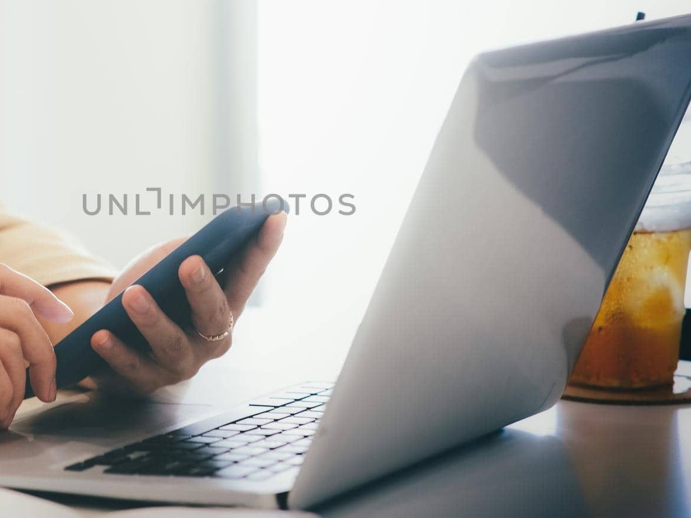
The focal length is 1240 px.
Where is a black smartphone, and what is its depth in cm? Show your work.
Position in the image: (162, 290)
Endpoints: (25, 396), (276, 197)
Apparent size = √((276 − 25)² + (396 − 197)²) = 320 px
Physical size ≈ 14.5 cm
Depth = focal length × physical size / apparent size = 1240 × 14.5 / 320 = 56.2 cm
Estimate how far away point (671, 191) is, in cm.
60.7
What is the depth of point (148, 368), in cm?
62.3
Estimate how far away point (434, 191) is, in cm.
42.8
